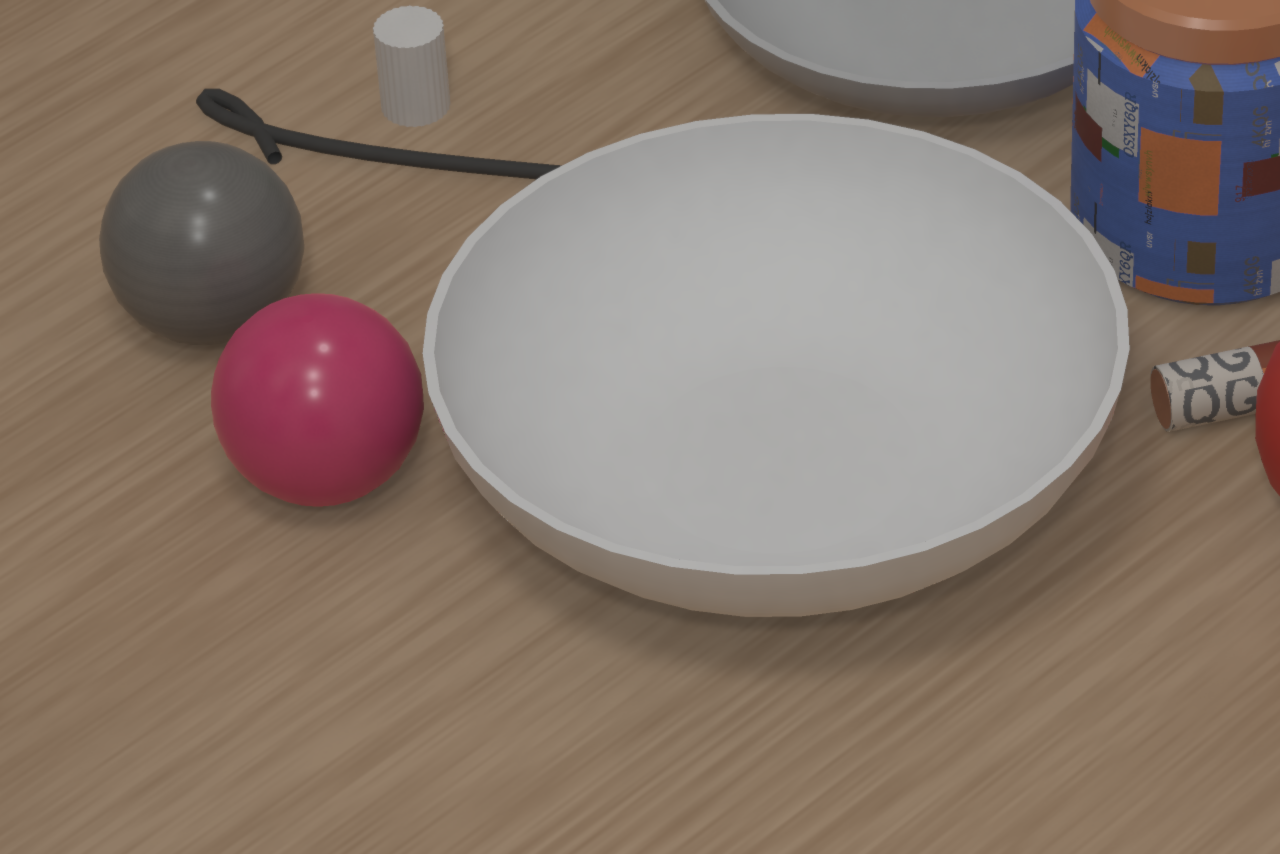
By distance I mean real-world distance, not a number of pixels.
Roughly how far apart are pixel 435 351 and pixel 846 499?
0.383 ft

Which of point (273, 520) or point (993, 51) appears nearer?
point (273, 520)

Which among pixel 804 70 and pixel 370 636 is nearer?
pixel 370 636

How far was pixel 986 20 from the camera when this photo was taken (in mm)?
1380

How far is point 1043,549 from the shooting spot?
3.980ft

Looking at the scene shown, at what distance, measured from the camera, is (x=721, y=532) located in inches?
47.94

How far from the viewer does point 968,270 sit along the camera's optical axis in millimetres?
1266

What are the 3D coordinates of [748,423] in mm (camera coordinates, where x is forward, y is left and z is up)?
(1249, -29, 1)

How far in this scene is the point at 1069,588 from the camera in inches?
47.31

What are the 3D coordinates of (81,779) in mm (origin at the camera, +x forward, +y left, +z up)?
(1166, 142, -89)

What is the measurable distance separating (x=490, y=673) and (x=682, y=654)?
0.164ft

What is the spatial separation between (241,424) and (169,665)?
0.066 metres

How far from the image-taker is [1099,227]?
4.199 feet

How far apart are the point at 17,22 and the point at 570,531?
0.341 metres

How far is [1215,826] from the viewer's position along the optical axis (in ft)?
3.729

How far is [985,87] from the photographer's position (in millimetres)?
1307

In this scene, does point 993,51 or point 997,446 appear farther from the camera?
point 993,51
